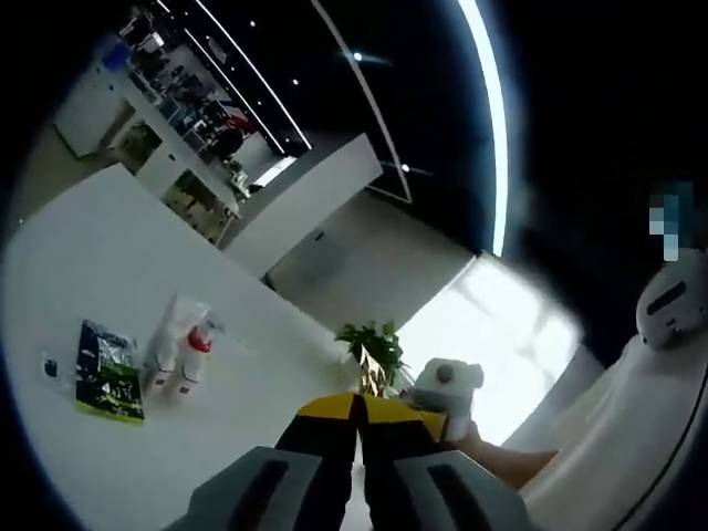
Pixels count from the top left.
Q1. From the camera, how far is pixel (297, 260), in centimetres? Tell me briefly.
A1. Pixel (297, 260) appears at a camera distance of 355.8 cm.

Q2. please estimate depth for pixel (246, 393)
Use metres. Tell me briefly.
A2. The estimated depth of pixel (246, 393) from the camera is 0.476 m.

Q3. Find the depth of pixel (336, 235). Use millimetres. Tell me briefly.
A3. From the viewpoint of this photo, pixel (336, 235) is 3546 mm away.

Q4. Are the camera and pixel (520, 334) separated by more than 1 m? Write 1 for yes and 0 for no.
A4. 1

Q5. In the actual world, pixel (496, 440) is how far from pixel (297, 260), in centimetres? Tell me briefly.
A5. As the crow flies, pixel (496, 440) to pixel (297, 260) is 359.2 cm.

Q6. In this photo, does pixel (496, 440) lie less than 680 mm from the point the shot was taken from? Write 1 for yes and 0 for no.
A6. 0

